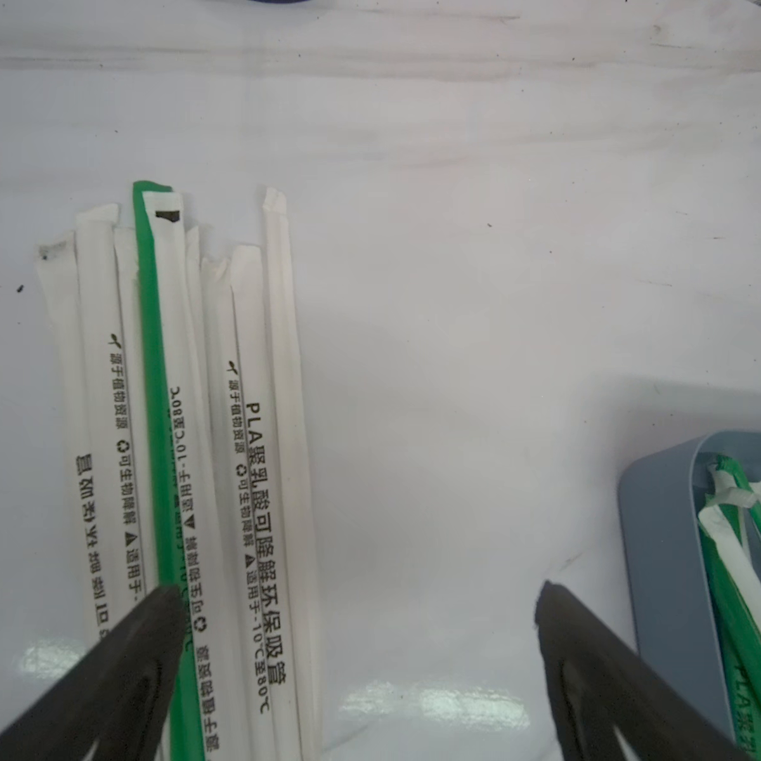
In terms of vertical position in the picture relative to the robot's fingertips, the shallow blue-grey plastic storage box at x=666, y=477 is further up.
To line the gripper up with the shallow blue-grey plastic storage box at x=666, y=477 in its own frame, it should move 121 mm to the right and 23 mm down.
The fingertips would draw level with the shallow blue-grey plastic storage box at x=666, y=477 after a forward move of 71 mm.
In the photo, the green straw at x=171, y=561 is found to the left of the gripper.
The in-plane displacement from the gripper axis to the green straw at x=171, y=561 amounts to 65 mm to the left and 31 mm down.
